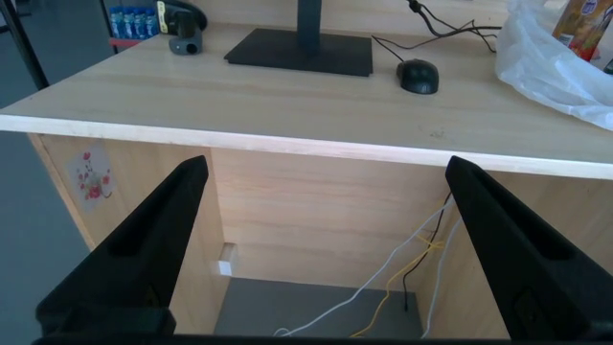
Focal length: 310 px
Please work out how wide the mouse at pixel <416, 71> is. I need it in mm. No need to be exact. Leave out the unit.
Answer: 52
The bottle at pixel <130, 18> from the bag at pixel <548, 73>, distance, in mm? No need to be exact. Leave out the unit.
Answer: 1758
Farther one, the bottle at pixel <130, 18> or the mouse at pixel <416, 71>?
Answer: bottle
